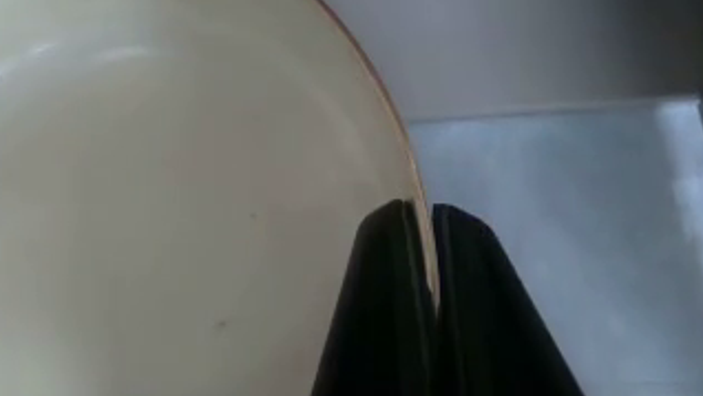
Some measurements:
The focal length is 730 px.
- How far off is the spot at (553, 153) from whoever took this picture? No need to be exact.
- 76 cm
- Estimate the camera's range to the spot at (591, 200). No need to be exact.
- 74 cm
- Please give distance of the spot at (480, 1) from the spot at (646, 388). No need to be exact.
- 41 cm
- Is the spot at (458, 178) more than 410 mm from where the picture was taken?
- yes
